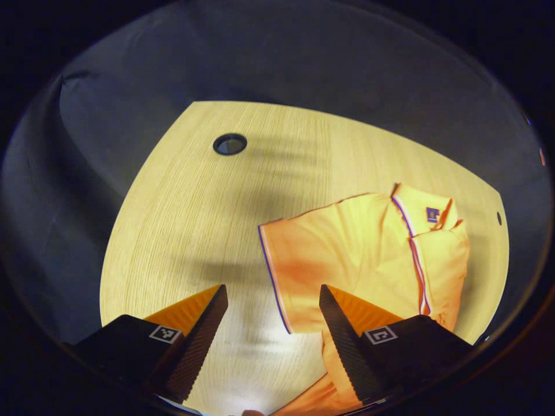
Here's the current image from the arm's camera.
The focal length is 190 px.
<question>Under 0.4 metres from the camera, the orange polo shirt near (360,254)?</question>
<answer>Yes.</answer>
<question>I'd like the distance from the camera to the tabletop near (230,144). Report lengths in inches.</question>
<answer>11.4 inches.</answer>
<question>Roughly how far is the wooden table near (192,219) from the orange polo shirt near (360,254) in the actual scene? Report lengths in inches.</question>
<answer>9.0 inches.</answer>
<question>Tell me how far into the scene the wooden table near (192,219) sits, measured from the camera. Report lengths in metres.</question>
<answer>0.229 metres.</answer>
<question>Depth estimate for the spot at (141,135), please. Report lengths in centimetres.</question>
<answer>32.1 centimetres.</answer>
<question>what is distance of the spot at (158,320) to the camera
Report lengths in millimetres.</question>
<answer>72 millimetres.</answer>
